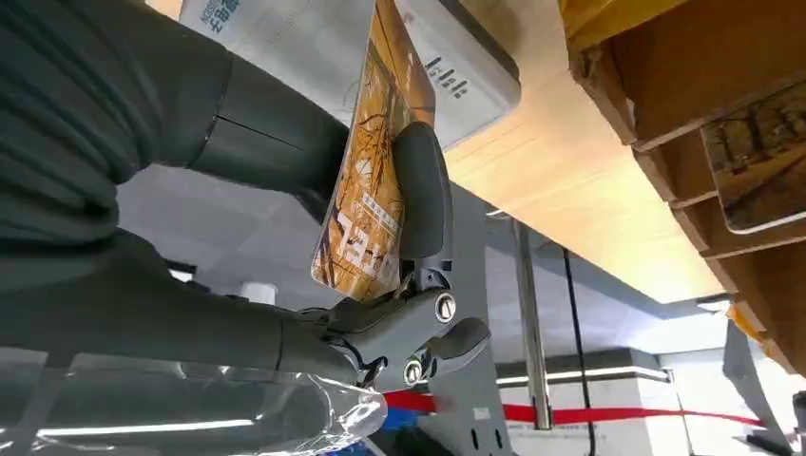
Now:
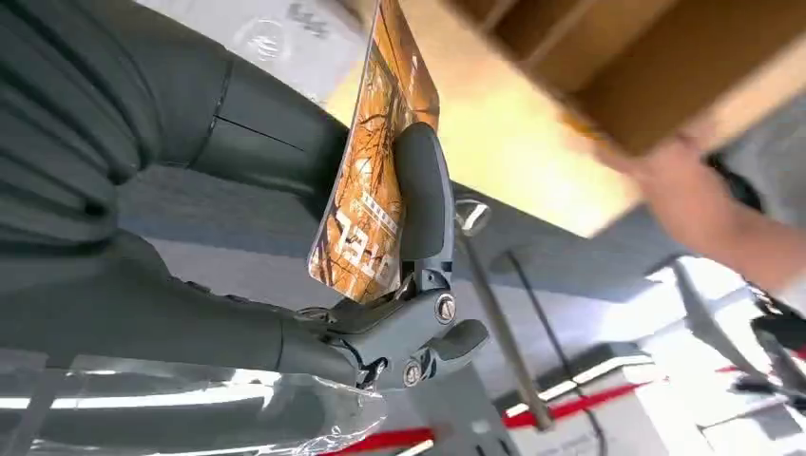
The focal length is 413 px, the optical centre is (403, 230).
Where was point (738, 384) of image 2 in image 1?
[750, 436]
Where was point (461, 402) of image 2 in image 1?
[469, 383]
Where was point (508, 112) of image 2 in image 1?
[634, 189]
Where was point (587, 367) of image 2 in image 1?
[602, 365]
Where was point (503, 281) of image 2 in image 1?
[546, 265]
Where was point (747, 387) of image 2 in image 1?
[761, 443]
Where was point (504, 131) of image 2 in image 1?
[620, 204]
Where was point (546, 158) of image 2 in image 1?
[656, 234]
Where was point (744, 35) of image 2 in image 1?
out of view
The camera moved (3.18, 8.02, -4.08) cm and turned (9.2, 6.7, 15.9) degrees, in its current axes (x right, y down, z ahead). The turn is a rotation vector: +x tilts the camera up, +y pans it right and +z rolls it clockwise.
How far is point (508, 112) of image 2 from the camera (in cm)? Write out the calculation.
Same point in image 1: (634, 189)
Lens distortion: small
Without the rotation = (634, 189) rotated by (-9.2, -6.7, -15.9) degrees = (563, 204)
Parallax in y = 204 - 112 = 92 px
Pixels from centre = 204 - 230 = -26 px
Depth = (focal length * move down - pixels from centre * move ahead) / parallax = (413 * 8.02 - (-26) * (-4.08)) / 92 = (3312.26 - 106.08) / 92 = 3206.18 / 92 = 34.8 cm
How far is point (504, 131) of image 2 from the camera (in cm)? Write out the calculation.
Same point in image 1: (620, 204)
Lens distortion: small
Without the rotation = (620, 204) rotated by (-9.2, -6.7, -15.9) degrees = (555, 221)
Parallax in y = 221 - 131 = 90 px
Pixels from centre = 221 - 230 = -9 px
Depth = (focal length * move down - pixels from centre * move ahead) / parallax = (413 * 8.02 - (-9) * (-4.08)) / 90 = (3312.26 - 36.72) / 90 = 3275.54 / 90 = 36.4 cm
